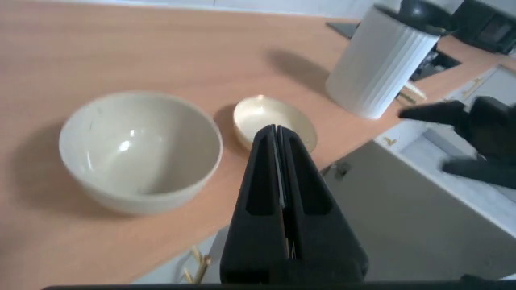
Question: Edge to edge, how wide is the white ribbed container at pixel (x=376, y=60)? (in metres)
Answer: 0.137 metres

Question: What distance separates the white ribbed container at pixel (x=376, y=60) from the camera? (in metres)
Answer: 0.494 metres

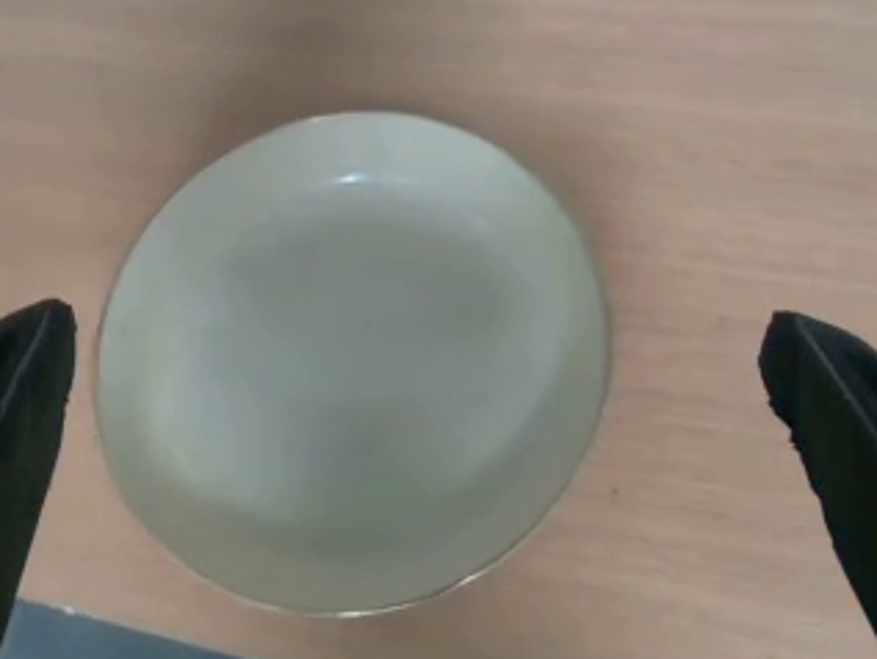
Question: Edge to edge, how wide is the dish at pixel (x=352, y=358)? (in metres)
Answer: 0.147 metres

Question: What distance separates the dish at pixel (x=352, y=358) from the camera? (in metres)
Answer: 0.283 metres

